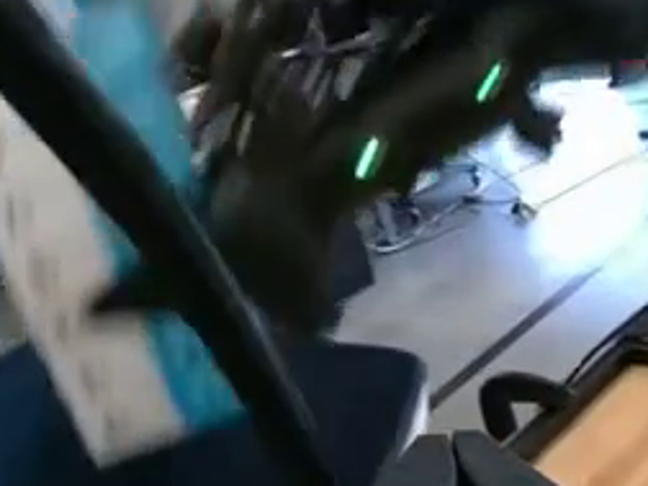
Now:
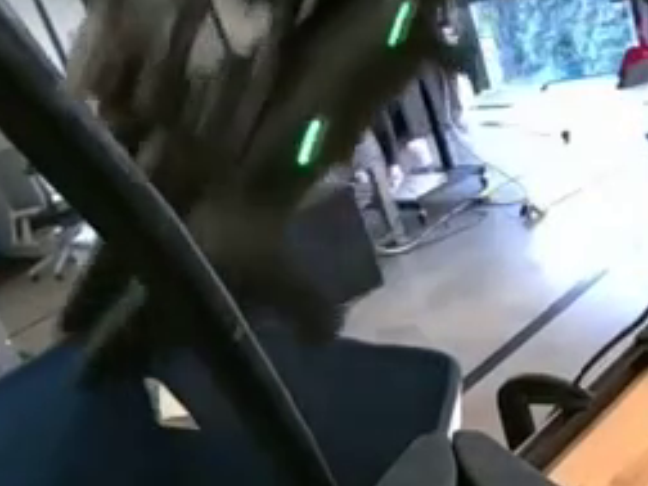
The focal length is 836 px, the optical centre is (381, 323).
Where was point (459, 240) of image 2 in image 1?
[450, 239]
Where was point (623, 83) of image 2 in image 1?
[616, 82]
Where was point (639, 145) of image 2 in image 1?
[631, 143]
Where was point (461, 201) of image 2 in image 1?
[453, 200]
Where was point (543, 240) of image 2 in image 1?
[535, 239]
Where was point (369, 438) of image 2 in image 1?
[342, 435]
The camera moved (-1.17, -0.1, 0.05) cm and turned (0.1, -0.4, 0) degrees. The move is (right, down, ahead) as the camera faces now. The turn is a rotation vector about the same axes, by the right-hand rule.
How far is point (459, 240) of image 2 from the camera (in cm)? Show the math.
Match in image 1: (450, 239)
Lens distortion: small
With the camera's turn undone = (450, 239) rotated by (-0.1, 0.4, 0) degrees = (456, 240)
Shift in x = 456 - 459 = -3 px, too small to triangulate
Depth by eye ≈ 428.6 cm
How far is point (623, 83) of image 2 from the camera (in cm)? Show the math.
Match in image 1: (616, 82)
Lens distortion: small
With the camera's turn undone = (616, 82) rotated by (-0.1, 0.4, 0) degrees = (622, 83)
Shift in x = 622 - 623 = -1 px, too small to triangulate
Depth by eye ≈ 529.1 cm
